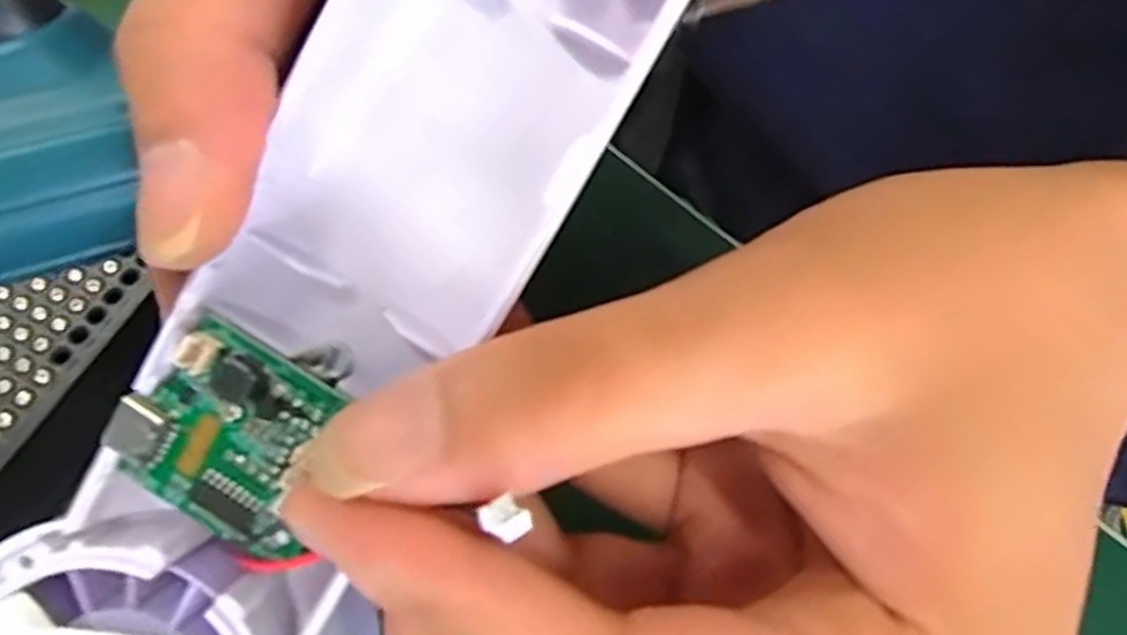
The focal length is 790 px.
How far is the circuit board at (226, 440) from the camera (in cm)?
11.5
